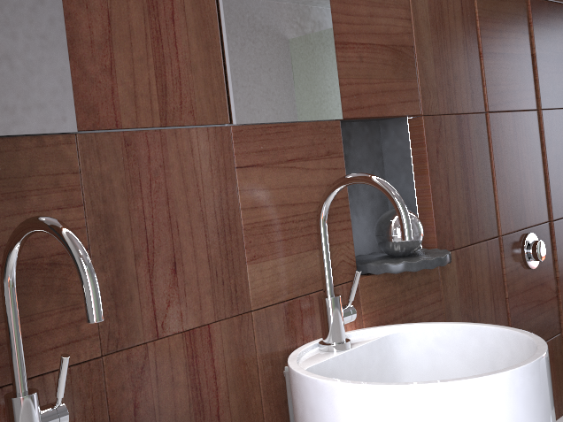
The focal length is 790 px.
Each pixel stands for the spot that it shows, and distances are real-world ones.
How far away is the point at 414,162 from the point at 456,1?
0.44 metres

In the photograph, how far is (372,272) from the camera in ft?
5.26

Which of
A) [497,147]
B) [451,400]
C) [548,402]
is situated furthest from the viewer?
[497,147]

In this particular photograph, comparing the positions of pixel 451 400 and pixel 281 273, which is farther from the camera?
pixel 281 273

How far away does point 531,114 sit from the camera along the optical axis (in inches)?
88.2

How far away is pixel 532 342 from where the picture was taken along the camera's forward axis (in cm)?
132

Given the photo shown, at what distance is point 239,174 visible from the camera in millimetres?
1330

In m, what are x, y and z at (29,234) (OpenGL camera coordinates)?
(-0.29, -0.03, -0.89)

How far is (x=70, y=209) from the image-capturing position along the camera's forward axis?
106 cm

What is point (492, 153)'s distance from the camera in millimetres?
2047

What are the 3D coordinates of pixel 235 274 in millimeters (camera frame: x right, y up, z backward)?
(-76, -106, -1310)

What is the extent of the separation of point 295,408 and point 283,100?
0.54 meters

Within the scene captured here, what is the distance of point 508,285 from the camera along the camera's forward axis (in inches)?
81.6

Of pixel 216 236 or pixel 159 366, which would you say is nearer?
pixel 159 366

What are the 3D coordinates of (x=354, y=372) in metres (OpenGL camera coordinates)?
(0.13, -0.29, -1.41)

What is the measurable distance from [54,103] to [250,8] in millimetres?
456

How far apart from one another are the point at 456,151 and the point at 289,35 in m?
0.64

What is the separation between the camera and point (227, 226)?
1303 millimetres

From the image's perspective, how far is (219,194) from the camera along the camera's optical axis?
1.29 metres

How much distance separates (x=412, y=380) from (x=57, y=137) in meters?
0.84

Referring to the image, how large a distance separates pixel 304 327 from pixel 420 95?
653 mm

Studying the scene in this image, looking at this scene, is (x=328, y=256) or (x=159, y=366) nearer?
(x=159, y=366)

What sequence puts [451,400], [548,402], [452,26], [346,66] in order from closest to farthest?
1. [451,400]
2. [548,402]
3. [346,66]
4. [452,26]
